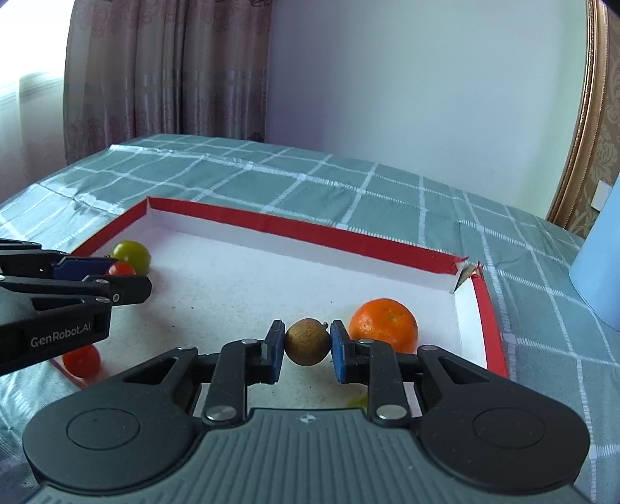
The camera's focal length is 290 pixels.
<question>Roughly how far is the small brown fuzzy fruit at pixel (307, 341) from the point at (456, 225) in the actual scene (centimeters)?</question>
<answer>Approximately 32 cm.</answer>
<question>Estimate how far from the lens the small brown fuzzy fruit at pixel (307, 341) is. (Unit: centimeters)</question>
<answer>Approximately 12 cm.</answer>
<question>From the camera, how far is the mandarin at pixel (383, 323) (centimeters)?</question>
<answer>Approximately 16 cm.</answer>
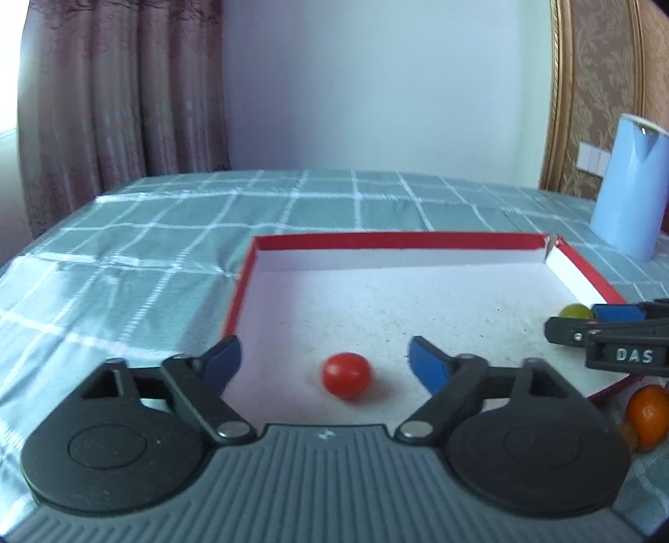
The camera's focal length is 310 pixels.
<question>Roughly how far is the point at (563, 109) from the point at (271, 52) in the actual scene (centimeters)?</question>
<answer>Approximately 104 cm.</answer>
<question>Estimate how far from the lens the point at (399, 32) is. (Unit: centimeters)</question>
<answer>Approximately 81 cm.</answer>
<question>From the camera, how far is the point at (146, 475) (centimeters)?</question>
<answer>Approximately 4 cm.</answer>
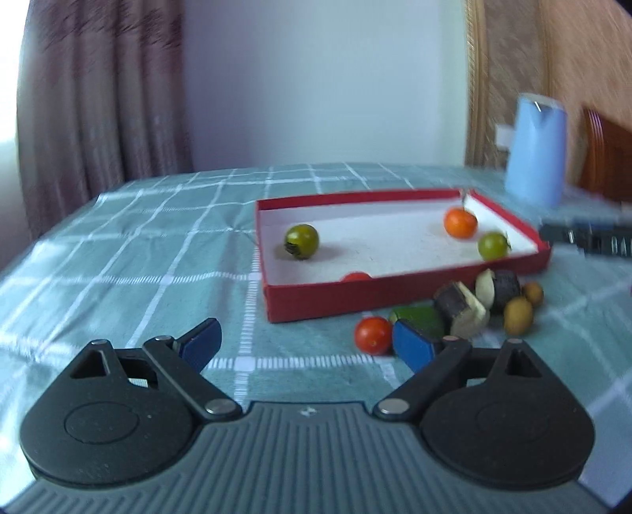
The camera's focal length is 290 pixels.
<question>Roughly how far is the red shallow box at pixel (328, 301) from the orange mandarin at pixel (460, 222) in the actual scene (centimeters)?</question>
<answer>Approximately 21 cm.</answer>
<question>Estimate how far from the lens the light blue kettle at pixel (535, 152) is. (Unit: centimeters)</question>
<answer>Approximately 45 cm.</answer>
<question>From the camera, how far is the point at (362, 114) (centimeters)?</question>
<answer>Approximately 109 cm.</answer>
